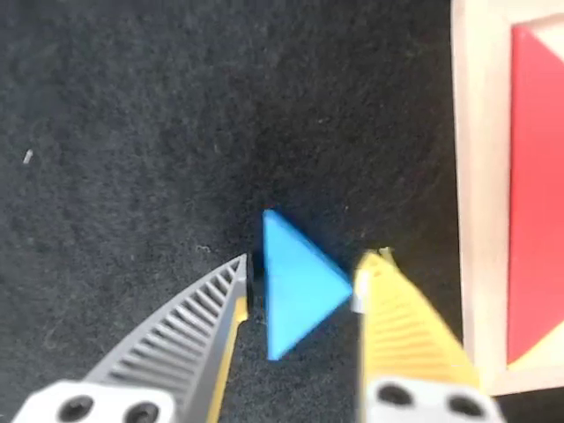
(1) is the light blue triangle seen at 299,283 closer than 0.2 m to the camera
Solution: Yes
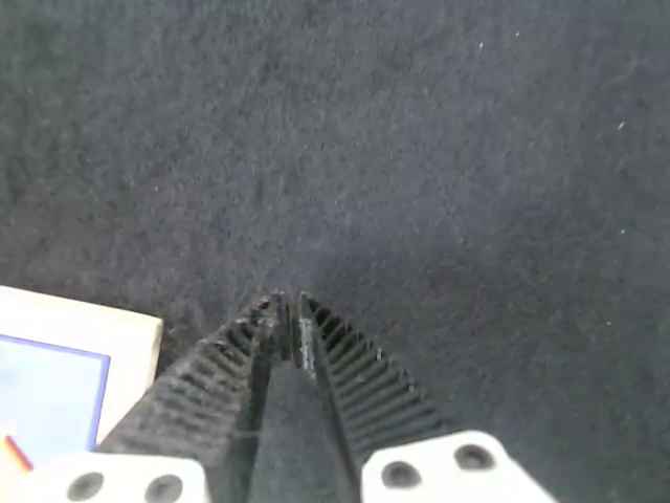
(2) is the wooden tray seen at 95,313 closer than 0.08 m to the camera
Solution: No
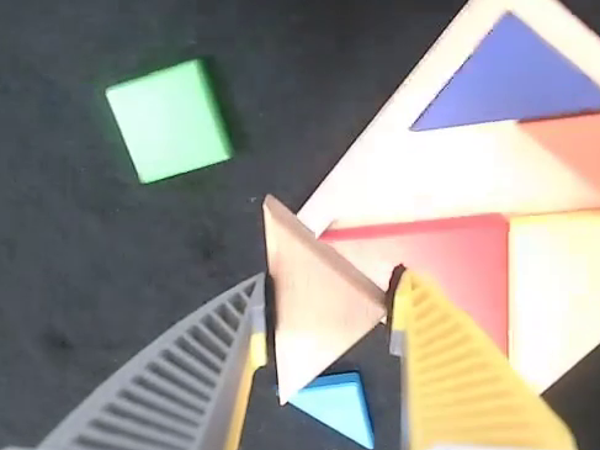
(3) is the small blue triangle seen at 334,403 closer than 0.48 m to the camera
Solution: Yes
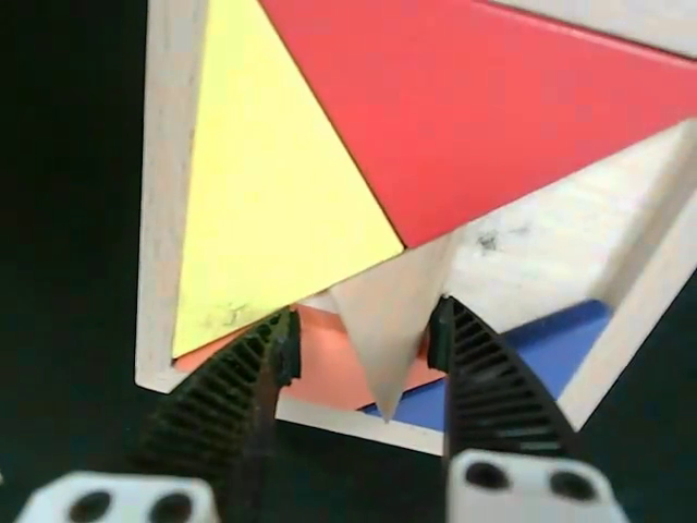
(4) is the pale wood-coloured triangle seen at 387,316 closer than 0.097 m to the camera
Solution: No
